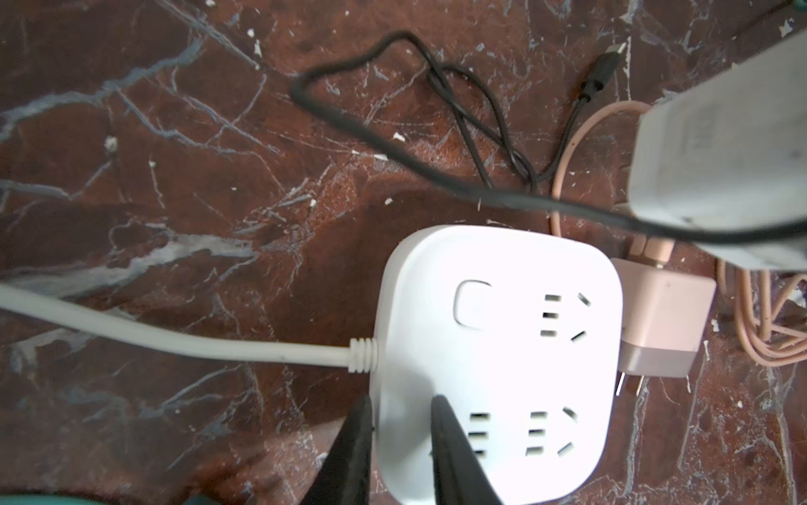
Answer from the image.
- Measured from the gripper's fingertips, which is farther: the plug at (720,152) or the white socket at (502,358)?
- the plug
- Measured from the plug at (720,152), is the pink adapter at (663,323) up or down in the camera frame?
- down
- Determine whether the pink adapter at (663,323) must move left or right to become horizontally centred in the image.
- left
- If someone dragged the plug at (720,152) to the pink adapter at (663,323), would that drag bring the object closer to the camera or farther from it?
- farther
